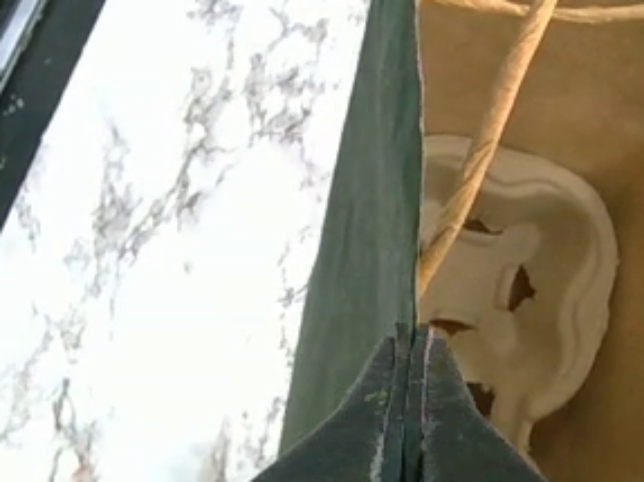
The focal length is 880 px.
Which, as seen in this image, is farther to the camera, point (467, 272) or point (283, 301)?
point (283, 301)

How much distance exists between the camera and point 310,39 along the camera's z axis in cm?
69.9

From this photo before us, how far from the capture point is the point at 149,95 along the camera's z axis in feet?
2.089

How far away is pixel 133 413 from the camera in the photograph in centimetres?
55.5

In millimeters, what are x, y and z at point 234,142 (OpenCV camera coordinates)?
(-61, -70, 645)

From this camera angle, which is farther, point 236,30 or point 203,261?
point 236,30

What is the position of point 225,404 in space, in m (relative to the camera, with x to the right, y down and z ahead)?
(-0.060, 0.104, 0.574)

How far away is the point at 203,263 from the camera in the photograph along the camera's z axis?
0.603 m

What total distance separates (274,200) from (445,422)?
538mm

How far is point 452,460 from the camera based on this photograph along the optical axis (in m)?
0.091

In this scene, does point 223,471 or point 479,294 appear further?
point 223,471

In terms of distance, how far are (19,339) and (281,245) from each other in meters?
0.177

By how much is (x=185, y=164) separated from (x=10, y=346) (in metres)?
0.165

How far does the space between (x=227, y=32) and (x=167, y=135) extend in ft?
0.336

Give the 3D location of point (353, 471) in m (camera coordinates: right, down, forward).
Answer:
(0.003, 0.024, 0.090)

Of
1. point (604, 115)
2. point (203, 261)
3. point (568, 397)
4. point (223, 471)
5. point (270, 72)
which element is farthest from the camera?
point (270, 72)

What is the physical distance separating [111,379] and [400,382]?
1.518 feet

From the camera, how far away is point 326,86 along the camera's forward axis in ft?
2.255

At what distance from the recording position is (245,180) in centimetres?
63.6

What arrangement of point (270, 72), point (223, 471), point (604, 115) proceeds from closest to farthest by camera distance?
point (604, 115) < point (223, 471) < point (270, 72)

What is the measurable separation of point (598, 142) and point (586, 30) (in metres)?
0.059

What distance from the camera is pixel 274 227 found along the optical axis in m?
0.630

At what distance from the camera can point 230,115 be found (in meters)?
0.651
